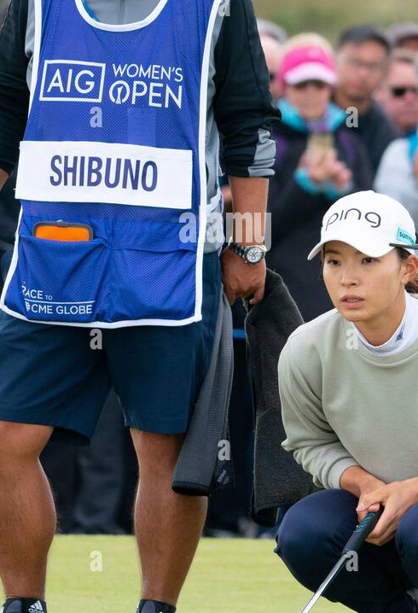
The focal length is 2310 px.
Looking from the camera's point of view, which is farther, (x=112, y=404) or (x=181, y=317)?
(x=112, y=404)

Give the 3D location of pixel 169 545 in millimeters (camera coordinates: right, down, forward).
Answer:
(-114, 690, 6665)

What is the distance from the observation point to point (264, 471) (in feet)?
22.4

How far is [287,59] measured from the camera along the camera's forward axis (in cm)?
1195

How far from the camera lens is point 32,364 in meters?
6.57

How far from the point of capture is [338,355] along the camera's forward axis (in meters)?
6.34

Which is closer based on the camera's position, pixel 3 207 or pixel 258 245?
pixel 258 245

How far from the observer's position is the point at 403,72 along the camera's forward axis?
1346cm

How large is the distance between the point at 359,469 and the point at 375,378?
0.28 metres

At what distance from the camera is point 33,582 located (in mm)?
6639

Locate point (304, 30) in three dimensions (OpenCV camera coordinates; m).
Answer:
(1.90, -5.47, 45.59)

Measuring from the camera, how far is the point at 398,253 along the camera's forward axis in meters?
6.27

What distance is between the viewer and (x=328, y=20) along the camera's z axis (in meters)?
48.0

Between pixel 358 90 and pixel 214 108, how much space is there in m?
6.18

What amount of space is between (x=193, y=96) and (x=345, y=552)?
1344 mm

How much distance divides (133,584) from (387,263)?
3.28 metres

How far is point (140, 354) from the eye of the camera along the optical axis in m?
6.56

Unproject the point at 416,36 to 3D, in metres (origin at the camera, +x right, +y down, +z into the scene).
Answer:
(1.28, -1.66, 14.15)

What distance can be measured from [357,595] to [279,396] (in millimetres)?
674

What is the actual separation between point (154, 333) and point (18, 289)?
407 mm

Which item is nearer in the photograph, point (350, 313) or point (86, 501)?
point (350, 313)
